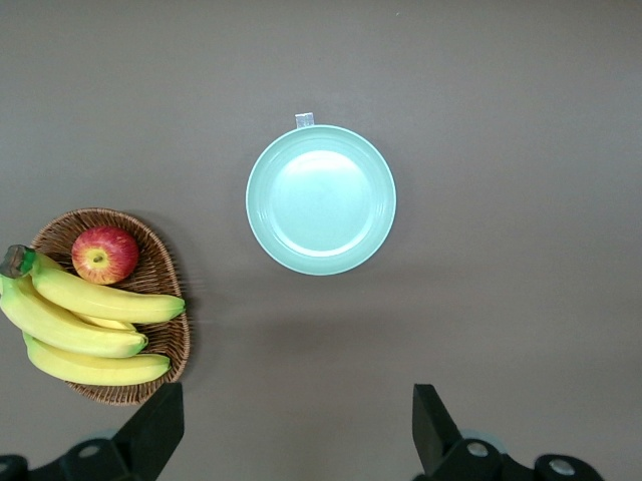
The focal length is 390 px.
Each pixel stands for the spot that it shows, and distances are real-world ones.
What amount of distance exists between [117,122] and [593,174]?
0.652 metres

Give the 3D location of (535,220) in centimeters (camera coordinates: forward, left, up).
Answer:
(53.7, -29.3, 3.3)

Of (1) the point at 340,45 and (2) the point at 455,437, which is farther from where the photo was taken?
(1) the point at 340,45

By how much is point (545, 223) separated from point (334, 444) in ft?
1.451

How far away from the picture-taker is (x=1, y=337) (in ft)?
1.845

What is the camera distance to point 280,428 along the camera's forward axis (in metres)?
0.578

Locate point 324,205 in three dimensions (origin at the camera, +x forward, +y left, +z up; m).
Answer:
(0.532, 0.000, 0.053)

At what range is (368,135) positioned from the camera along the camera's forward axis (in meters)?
0.524

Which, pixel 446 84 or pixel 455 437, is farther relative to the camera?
pixel 446 84

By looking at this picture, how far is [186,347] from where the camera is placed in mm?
533

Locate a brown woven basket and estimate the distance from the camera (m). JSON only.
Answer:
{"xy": [151, 251], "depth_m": 0.524}

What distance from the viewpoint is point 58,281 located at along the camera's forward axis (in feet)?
1.531

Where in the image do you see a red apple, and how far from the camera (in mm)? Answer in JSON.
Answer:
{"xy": [105, 255], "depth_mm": 479}

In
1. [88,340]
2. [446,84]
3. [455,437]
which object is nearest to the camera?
[455,437]

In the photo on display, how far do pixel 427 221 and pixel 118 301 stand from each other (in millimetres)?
419

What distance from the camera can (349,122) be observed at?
1.712 feet

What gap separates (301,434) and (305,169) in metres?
0.389

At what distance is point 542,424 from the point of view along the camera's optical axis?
1.881ft

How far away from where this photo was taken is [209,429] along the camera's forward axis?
22.84 inches
